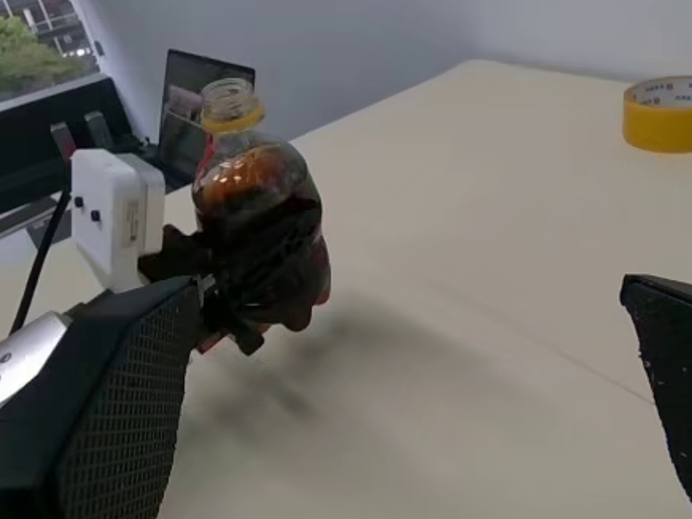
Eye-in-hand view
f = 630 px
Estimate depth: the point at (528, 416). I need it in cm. 33.0
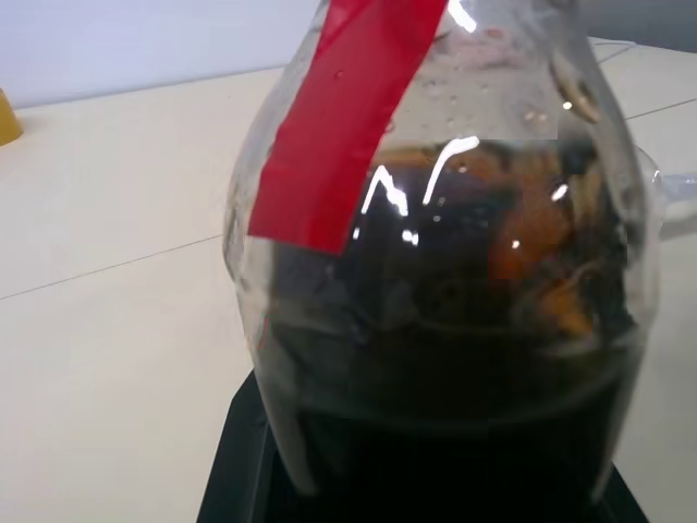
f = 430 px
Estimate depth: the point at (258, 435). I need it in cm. 6.1
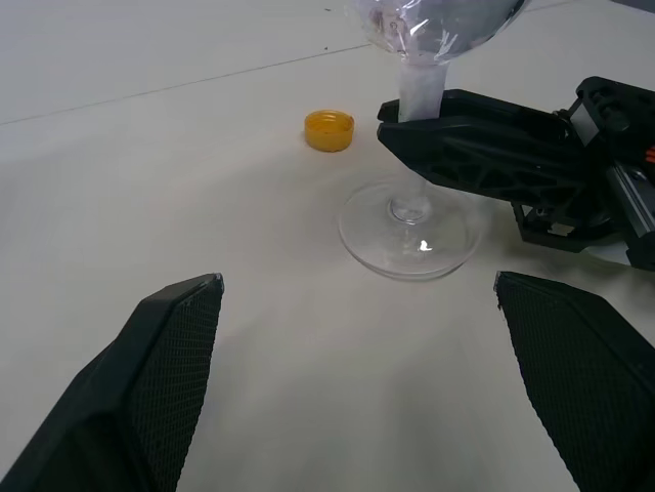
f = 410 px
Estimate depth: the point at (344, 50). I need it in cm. 34.7
